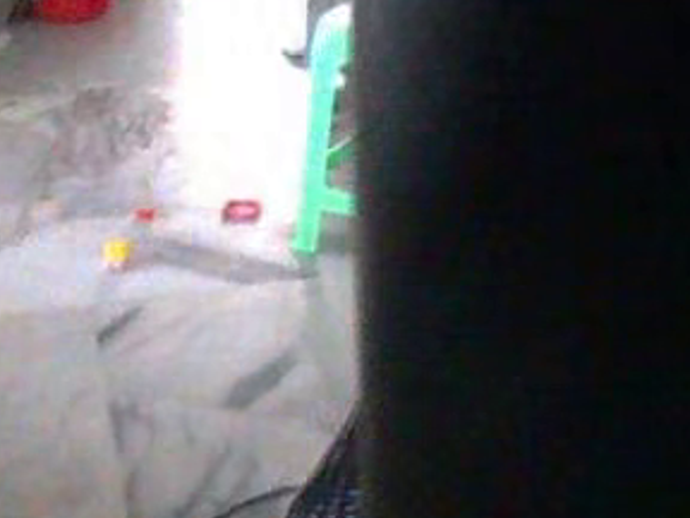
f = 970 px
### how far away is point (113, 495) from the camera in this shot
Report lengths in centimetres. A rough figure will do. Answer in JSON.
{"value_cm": 122}

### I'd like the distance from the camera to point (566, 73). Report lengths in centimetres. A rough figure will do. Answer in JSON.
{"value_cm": 5}

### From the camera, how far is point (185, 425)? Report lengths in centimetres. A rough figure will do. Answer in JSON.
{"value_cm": 132}

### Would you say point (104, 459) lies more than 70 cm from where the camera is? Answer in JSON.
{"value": true}

